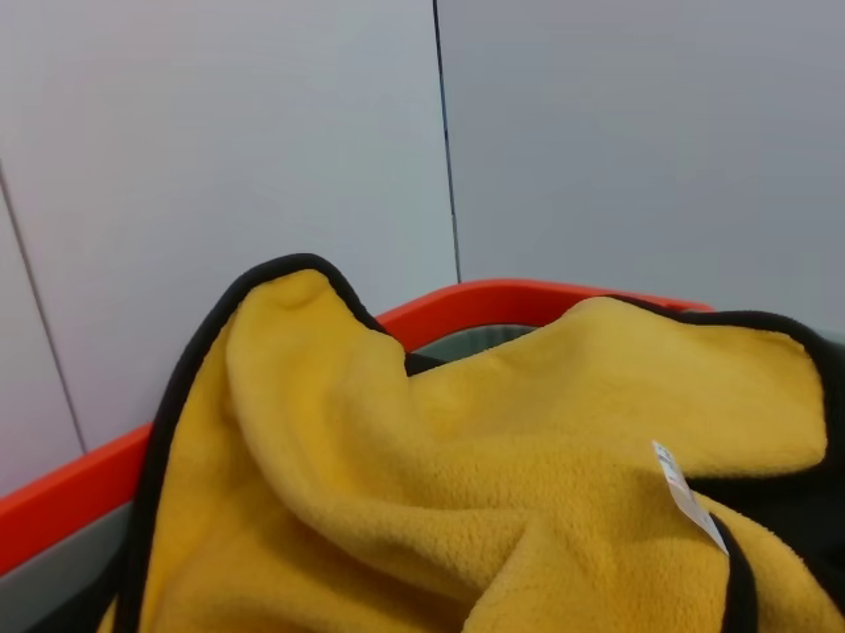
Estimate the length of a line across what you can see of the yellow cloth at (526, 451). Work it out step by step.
Physical span ≈ 23.8 cm
Opposite edges: (170, 451), (823, 451)
Apparent span = 823 − 170 = 653 px
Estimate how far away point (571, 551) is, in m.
0.227
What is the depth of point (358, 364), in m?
0.329
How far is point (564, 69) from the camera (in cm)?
59.0
